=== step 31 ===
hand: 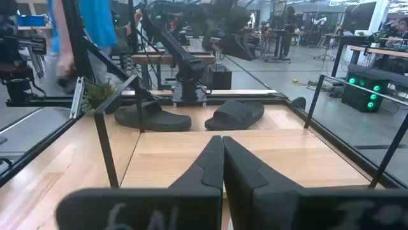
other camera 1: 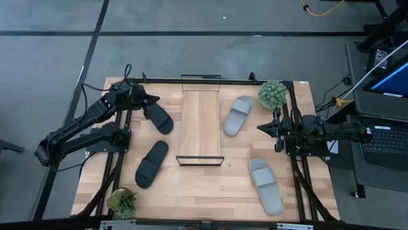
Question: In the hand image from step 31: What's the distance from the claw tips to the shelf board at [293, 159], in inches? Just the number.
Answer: 13.0

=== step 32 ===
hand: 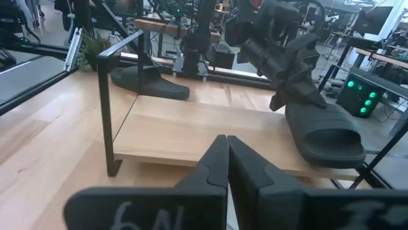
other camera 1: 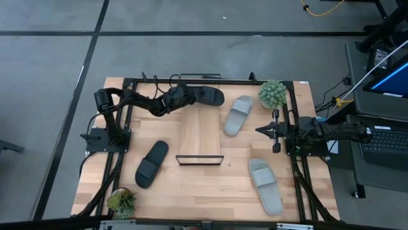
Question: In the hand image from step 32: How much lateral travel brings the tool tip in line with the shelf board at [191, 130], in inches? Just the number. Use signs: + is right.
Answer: -1.3

